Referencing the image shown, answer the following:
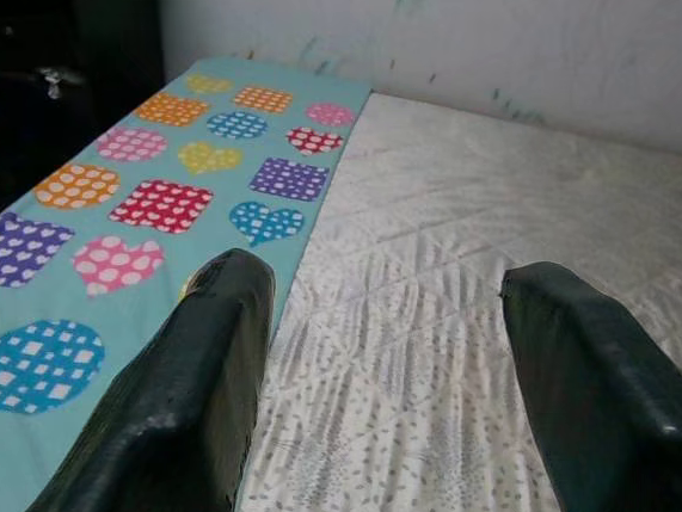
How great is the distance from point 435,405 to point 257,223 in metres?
0.43

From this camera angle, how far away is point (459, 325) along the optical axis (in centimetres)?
70.8

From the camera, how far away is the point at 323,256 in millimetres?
795

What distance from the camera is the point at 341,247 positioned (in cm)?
81.8

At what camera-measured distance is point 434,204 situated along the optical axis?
0.97m

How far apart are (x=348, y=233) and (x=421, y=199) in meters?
0.20

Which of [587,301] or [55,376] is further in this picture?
[55,376]

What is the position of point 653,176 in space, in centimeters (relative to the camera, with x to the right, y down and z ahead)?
(79.8, -20.4, 122.6)

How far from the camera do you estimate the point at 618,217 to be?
1027mm

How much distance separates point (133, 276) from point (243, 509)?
0.37 m

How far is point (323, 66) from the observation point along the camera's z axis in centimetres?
141.5

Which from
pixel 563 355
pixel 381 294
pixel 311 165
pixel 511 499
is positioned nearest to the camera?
pixel 563 355

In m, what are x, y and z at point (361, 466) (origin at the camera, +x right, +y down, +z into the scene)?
(0.022, 0.226, 0.523)

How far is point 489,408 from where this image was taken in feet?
1.97

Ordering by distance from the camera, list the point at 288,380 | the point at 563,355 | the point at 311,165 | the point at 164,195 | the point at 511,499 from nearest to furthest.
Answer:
the point at 563,355
the point at 511,499
the point at 288,380
the point at 164,195
the point at 311,165

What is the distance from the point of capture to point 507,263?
842mm

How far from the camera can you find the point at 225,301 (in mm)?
75

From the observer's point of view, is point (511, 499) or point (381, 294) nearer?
point (511, 499)

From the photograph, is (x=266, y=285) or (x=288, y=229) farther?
(x=288, y=229)

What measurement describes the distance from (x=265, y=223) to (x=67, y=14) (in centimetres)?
71.2

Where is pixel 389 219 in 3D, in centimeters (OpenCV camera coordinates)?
(9.1, -6.8, 90.2)

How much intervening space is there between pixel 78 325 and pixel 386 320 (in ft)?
1.33
